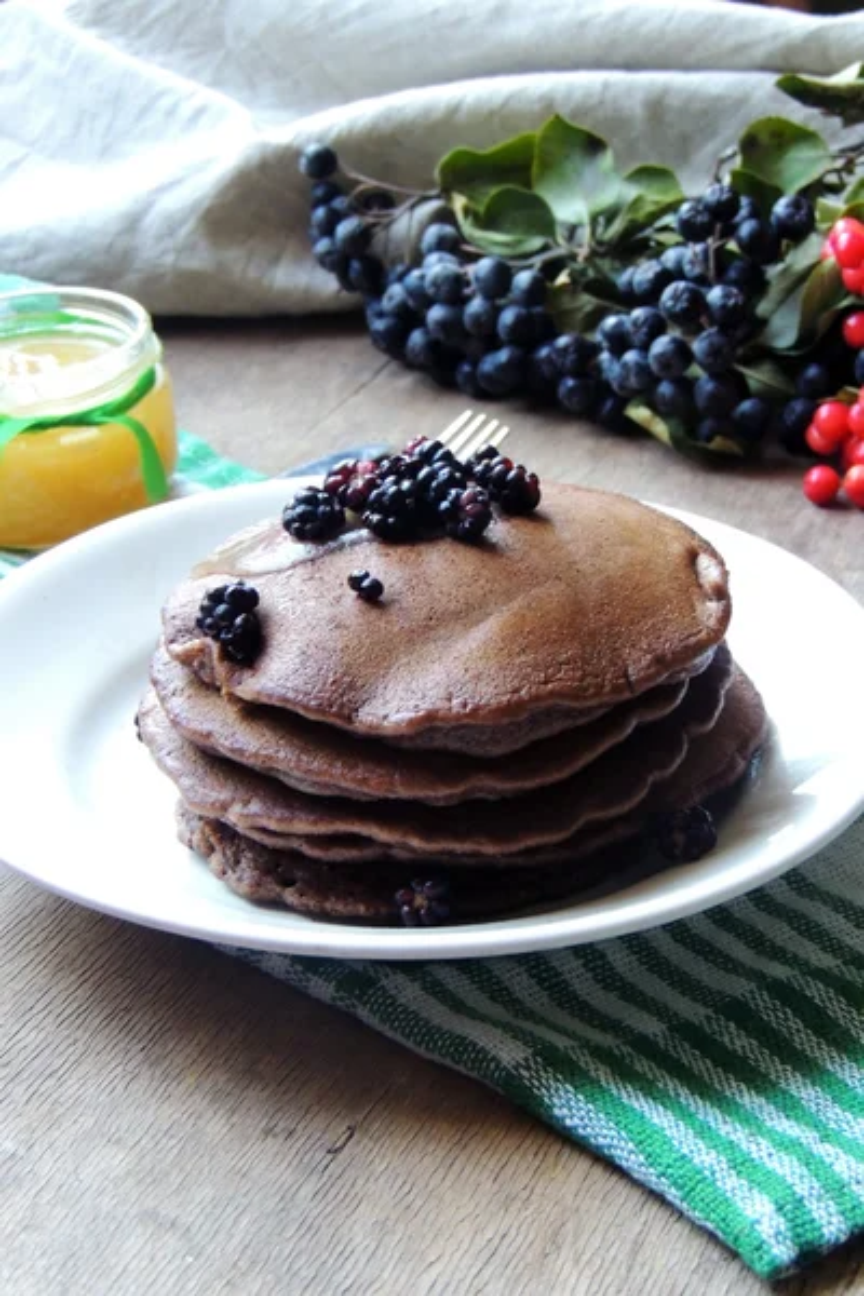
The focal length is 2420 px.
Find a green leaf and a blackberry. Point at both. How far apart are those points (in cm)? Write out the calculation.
Green leaf: pixel (681, 437), depth ≈ 75.8 cm
Blackberry: pixel (232, 621), depth ≈ 51.1 cm
Gap across the image ≈ 13.4 cm
Depth gap = 75.8 - 51.1 = 24.7 cm
Straight-line distance = √(gap across the image² + depth gap²) = √(13.4² + 24.7²) = 28.1 cm
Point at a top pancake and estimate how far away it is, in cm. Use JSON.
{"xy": [467, 618], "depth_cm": 50.7}
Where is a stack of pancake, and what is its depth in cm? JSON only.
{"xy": [454, 711], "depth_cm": 48.5}
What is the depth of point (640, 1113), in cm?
46.6
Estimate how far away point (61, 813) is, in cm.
52.9
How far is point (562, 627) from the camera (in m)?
0.50
